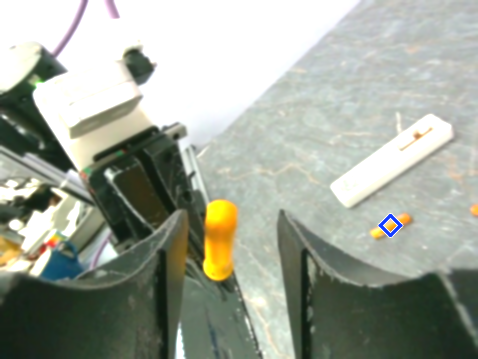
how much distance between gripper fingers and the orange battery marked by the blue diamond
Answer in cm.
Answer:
Distance is 24.4 centimeters.
